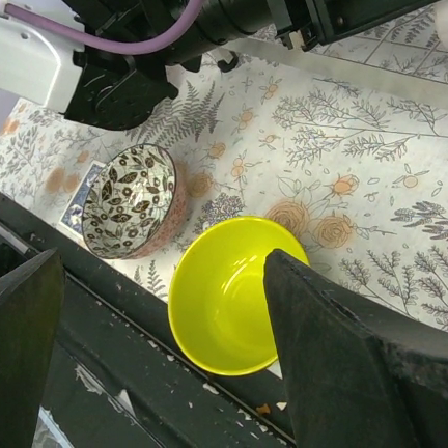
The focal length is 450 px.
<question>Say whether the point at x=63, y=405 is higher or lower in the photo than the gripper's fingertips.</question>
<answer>lower</answer>
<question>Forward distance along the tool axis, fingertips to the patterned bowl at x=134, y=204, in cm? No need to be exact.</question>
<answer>22 cm</answer>
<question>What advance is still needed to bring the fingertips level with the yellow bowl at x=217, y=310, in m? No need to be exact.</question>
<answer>0.08 m</answer>
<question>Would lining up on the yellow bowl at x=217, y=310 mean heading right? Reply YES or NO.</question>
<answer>YES</answer>
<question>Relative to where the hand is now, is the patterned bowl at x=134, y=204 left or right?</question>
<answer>left</answer>
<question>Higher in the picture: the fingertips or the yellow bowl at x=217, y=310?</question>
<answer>the fingertips</answer>
